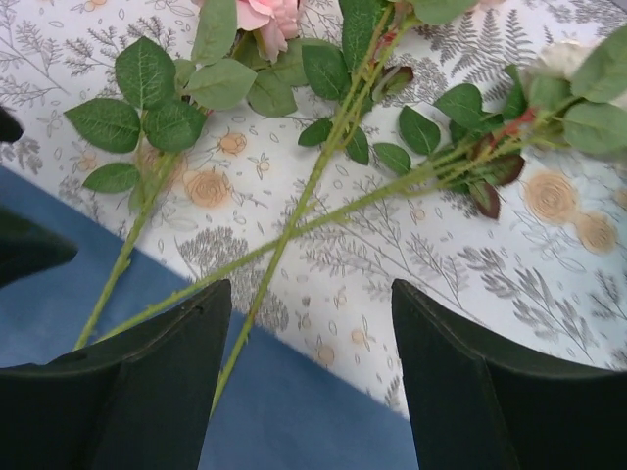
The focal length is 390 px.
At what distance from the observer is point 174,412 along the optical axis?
91 mm

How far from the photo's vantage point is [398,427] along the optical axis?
241 mm

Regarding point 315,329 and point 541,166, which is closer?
point 315,329

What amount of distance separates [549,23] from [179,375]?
38.4cm

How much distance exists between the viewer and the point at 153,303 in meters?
0.25

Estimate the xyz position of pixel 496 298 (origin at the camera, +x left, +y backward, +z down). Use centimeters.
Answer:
(-12.6, -26.4, 4.1)

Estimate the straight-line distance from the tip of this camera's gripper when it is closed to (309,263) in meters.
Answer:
0.12

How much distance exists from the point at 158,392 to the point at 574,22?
1.332 feet

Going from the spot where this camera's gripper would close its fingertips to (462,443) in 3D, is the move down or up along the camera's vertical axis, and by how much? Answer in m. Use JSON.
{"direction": "down", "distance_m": 0.023}

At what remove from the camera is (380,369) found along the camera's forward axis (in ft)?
0.82

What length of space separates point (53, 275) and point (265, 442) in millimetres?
178

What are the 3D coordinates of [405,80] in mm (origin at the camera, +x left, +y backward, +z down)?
(-70, -292, -121)

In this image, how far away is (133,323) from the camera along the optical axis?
0.817ft

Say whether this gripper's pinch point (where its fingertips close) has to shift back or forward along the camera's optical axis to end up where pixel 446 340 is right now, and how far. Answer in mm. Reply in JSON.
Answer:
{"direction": "back", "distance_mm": 61}

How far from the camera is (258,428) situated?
0.779 feet

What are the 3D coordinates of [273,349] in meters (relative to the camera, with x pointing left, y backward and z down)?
(0.026, -0.249, 0.071)

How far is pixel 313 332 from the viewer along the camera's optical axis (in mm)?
255

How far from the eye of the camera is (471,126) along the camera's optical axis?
10.00 inches

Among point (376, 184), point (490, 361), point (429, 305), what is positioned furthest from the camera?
point (376, 184)

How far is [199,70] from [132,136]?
59 mm

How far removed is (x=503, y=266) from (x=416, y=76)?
160 mm

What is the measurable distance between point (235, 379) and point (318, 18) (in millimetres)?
283

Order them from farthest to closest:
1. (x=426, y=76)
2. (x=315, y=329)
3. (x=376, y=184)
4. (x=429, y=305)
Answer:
(x=426, y=76), (x=376, y=184), (x=315, y=329), (x=429, y=305)

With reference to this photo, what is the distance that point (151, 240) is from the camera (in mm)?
265

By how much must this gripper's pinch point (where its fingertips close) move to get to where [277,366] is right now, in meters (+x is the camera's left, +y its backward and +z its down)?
(0.022, -0.097, 0.063)

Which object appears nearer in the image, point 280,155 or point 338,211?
point 338,211
